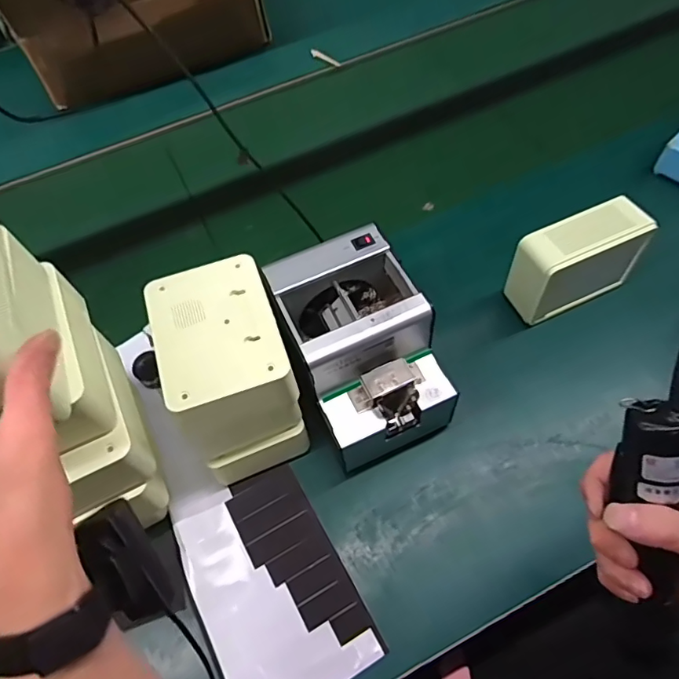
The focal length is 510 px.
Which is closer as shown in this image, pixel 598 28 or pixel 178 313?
pixel 178 313

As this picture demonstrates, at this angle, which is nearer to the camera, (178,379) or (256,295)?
(178,379)

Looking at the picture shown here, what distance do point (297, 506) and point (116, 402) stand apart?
211 mm

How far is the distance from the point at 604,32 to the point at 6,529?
1.247 metres

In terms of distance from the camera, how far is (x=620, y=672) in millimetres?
492

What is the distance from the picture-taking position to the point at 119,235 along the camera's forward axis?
0.736 meters

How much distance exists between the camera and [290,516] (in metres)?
0.511

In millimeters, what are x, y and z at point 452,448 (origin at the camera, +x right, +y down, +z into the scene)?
(121, 117, 544)

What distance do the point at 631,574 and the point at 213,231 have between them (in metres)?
0.645

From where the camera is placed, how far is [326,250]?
1.691 ft

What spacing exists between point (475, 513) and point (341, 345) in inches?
8.67

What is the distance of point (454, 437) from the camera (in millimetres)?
554

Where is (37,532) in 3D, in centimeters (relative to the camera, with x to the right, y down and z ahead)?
(-14.2, 9.1, 23.9)

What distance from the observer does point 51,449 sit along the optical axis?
0.878ft

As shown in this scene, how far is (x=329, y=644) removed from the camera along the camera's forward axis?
449 mm

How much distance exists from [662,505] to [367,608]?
27.8cm

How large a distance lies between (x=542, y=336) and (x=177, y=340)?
0.414m

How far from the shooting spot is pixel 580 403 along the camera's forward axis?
562 mm

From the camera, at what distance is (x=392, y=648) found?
0.446 metres

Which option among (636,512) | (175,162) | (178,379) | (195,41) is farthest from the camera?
(195,41)

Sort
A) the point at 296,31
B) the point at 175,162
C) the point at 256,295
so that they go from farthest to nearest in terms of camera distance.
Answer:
the point at 296,31
the point at 175,162
the point at 256,295

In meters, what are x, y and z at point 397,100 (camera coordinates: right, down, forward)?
(0.101, -0.417, 0.905)

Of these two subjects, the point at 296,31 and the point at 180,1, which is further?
the point at 296,31
